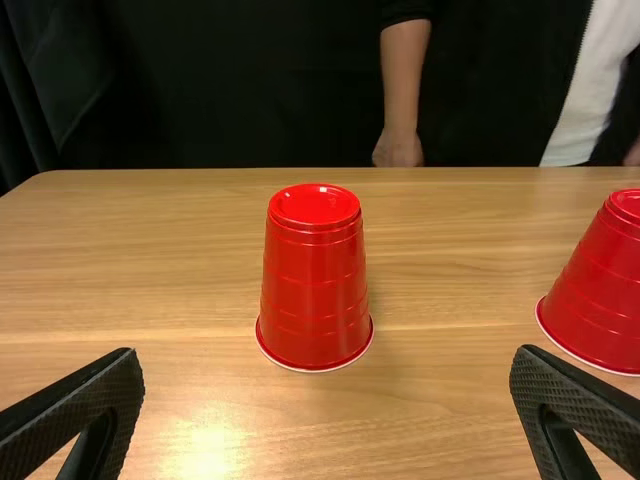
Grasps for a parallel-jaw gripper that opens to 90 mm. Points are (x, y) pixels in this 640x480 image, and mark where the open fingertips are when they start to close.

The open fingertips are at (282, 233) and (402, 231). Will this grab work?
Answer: No

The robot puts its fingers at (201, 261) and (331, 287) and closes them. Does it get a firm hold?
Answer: No

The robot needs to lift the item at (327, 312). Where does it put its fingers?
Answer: [[251, 249], [379, 251]]

